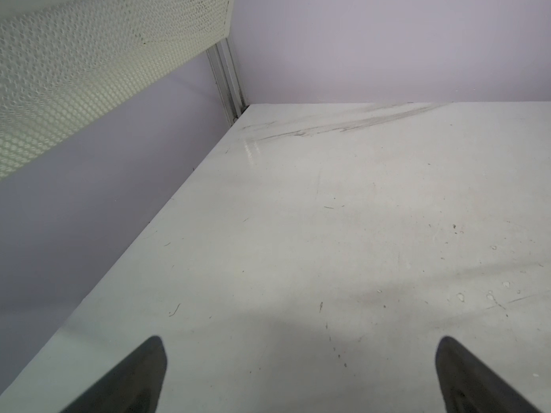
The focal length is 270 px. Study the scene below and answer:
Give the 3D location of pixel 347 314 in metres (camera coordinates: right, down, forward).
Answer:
(0.052, 0.071, 0.185)

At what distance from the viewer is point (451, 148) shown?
277 mm

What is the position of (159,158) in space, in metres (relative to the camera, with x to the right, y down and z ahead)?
(-0.147, -0.058, 0.361)

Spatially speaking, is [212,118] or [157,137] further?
[212,118]

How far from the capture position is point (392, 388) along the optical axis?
150 mm

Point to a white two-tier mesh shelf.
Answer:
(53, 70)

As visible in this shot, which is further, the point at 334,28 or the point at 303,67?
the point at 303,67

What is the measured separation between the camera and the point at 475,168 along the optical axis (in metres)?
0.250

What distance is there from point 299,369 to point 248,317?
0.169 ft

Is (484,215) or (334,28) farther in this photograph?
(334,28)

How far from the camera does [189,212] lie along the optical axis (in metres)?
0.305

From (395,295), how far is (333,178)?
138 millimetres

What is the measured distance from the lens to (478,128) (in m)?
0.292

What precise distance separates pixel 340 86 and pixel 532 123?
25.3cm

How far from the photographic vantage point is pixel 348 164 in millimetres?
301

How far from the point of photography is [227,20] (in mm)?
238

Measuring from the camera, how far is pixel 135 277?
257 mm

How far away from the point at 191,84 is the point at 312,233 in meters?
0.298
